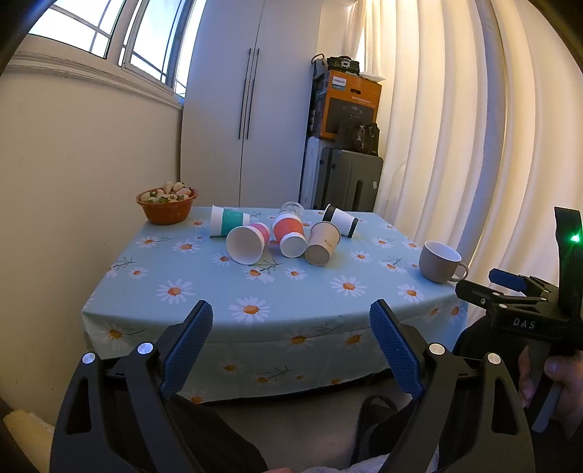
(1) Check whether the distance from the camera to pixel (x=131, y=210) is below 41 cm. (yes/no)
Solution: No.
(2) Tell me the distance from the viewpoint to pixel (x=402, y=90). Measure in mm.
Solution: I'd estimate 1083 mm.
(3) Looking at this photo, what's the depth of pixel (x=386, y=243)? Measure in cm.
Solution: It's roughly 60.0 cm from the lens.
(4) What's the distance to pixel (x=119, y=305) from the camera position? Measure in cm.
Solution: Looks like 26.5 cm.
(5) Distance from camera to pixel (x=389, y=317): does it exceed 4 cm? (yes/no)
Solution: Yes.
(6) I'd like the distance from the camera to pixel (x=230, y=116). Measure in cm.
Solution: I'd estimate 148.5 cm.
